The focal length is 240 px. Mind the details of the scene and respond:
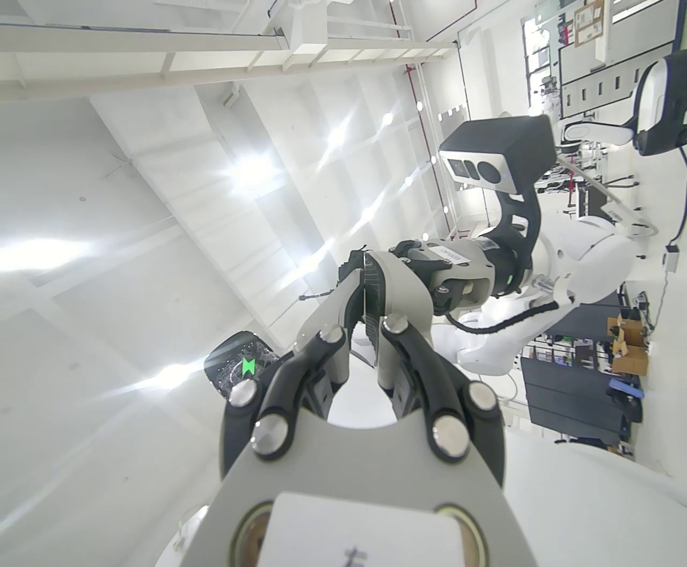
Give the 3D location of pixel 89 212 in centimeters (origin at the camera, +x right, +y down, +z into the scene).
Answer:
(-247.0, -47.1, 214.8)

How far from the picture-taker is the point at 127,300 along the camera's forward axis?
2.36 meters

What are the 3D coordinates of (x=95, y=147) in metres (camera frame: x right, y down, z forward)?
(-2.519, -1.106, 2.239)

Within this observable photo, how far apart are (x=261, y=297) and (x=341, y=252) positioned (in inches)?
63.48

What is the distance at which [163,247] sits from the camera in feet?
8.46

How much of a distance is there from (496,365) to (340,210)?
4007 mm

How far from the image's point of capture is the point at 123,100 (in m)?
2.09

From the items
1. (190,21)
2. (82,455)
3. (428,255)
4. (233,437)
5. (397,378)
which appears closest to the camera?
(233,437)

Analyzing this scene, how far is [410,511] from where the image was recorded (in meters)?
0.05

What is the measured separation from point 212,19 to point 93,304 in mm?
3351

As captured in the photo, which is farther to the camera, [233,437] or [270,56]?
[270,56]

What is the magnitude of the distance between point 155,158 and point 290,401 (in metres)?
3.20

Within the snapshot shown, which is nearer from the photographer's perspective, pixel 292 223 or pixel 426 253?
pixel 426 253

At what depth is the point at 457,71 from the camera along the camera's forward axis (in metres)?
5.56

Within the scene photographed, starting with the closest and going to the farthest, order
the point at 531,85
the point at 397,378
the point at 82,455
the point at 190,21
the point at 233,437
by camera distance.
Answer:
the point at 233,437 < the point at 397,378 < the point at 82,455 < the point at 190,21 < the point at 531,85

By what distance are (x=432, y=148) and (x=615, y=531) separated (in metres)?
7.26

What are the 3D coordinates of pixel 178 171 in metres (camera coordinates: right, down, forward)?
(-1.908, -0.966, 2.462)

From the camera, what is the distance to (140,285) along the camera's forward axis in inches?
95.87

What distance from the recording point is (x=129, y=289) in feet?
7.80

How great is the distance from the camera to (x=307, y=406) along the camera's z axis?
0.245 feet

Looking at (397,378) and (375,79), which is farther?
(375,79)

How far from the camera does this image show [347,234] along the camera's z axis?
438.4 centimetres

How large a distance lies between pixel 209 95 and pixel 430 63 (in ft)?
17.10
